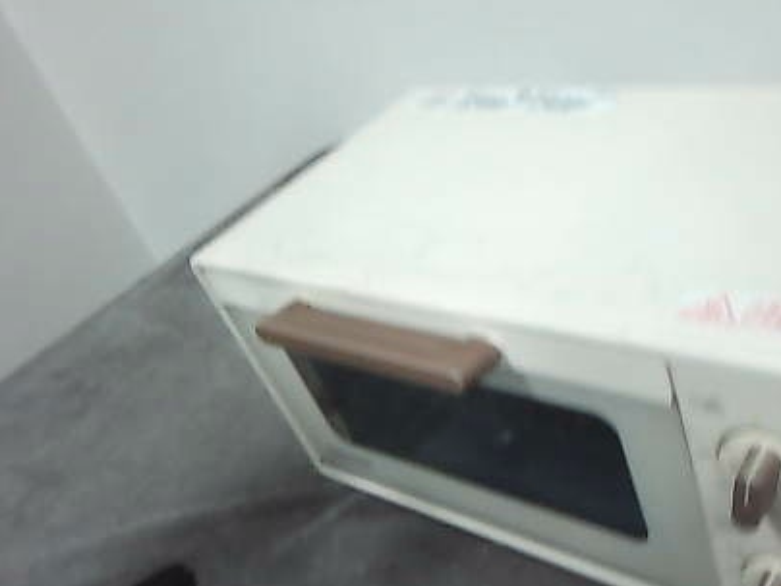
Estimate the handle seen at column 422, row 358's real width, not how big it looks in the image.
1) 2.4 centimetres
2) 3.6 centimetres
1)
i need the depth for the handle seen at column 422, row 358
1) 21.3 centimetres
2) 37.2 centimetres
2)
